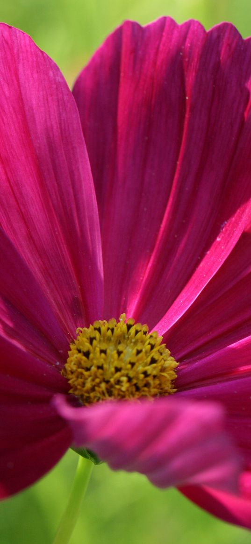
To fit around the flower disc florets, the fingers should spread 1.5 centimeters.
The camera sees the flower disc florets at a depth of 15.7 centimeters.
